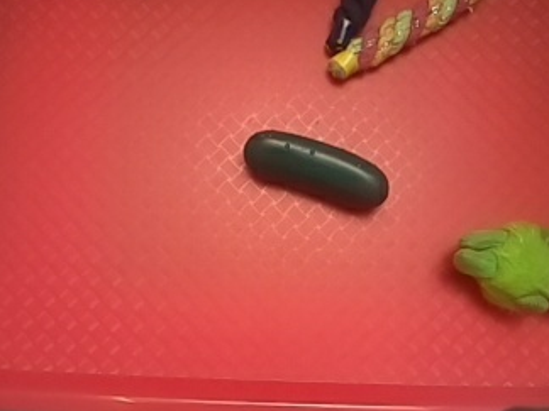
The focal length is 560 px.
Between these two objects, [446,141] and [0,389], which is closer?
[0,389]

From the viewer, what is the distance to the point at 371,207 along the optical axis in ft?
0.956

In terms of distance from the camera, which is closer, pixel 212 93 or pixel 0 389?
pixel 0 389

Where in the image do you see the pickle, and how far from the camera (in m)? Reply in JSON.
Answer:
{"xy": [317, 169], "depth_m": 0.286}

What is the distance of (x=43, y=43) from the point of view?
31.4cm

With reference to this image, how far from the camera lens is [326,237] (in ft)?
0.984

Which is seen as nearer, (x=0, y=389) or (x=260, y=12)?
(x=0, y=389)

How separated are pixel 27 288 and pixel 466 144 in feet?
0.821

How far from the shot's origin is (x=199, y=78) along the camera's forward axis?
1.028 feet

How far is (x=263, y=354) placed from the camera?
0.288 metres

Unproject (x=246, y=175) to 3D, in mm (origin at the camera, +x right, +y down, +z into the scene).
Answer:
(-15, -17, 304)

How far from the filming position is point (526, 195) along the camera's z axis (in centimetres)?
30.8

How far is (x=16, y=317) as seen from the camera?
0.286 m

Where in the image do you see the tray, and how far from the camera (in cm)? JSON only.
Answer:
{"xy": [155, 335], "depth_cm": 28.7}

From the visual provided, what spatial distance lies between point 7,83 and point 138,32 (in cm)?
7.9

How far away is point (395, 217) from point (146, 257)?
0.135m

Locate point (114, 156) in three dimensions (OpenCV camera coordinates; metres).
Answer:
(-0.087, -0.027, 0.304)

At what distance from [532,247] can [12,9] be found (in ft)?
1.014

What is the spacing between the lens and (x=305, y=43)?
32.0 centimetres
